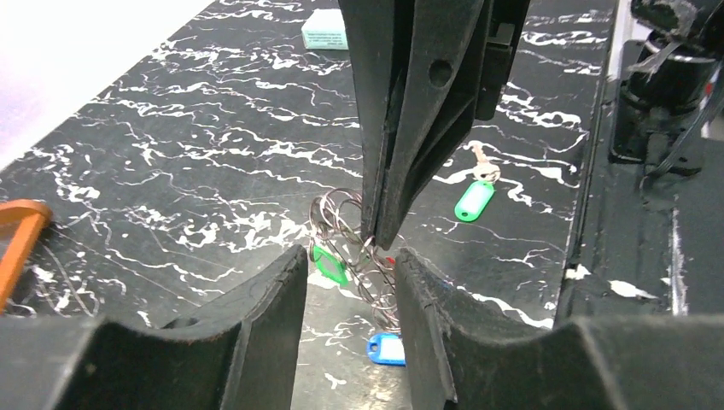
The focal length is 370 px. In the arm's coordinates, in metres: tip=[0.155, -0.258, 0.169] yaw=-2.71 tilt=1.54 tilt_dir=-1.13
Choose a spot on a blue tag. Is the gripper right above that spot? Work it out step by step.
Blue tag: at (385, 350)
Going straight down, the gripper lands at: (386, 360)
Error right in the image: about 0.000 m
Error up in the image: about 0.008 m
Image right, in the arm's axes = (cos(yaw), sin(yaw)) = (cos(-2.71), sin(-2.71)) = (-0.908, -0.418)
Image up, in the arm's axes = (-sin(yaw), cos(yaw)) = (0.418, -0.908)
Move = error right * image right + error up * image up = 0.000 * (-0.908, -0.418) + 0.008 * (0.418, -0.908) = (0.003, -0.007) m
New position = tip + move = (0.155, -0.258) + (0.003, -0.007) = (0.158, -0.265) m
Distance to move = sqrt(0.003^2 + (-0.007)^2) = 0.008 m
Lined up (within 0.02 m)? 0.008 < 0.02, so yes
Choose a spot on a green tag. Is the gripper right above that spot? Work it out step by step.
Green tag: at (474, 201)
Going straight down, the gripper lands at: (386, 360)
Error right in the image: about 0.088 m
Error up in the image: about 0.137 m
Image right, in the arm's axes = (cos(yaw), sin(yaw)) = (cos(-2.71), sin(-2.71)) = (-0.908, -0.418)
Image up, in the arm's axes = (-sin(yaw), cos(yaw)) = (0.418, -0.908)
Move = error right * image right + error up * image up = 0.088 * (-0.908, -0.418) + 0.137 * (0.418, -0.908) = (-0.023, -0.161) m
New position = tip + move = (0.155, -0.258) + (-0.023, -0.161) = (0.132, -0.419) m
Distance to move = sqrt((-0.023)^2 + (-0.161)^2) = 0.163 m
Lined up (within 0.02 m)? 0.163 >= 0.02, so no
